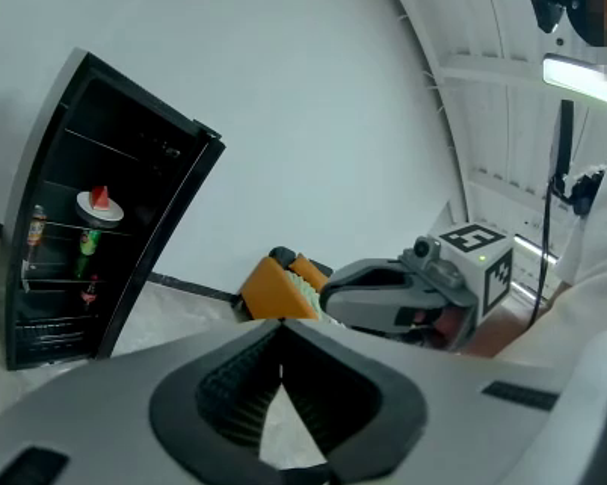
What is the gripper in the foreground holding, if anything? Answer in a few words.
Nothing, it's empty
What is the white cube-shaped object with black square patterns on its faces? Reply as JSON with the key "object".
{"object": "cube with fiducial markers"}
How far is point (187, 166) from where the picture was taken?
56.5 centimetres
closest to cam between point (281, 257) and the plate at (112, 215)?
The plate at (112, 215)
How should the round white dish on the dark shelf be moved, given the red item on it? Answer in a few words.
Keep it level, move slowly
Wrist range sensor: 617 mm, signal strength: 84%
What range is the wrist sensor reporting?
The wrist sensor reports a range of 617 mm.
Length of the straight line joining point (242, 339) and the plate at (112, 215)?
71.6 centimetres
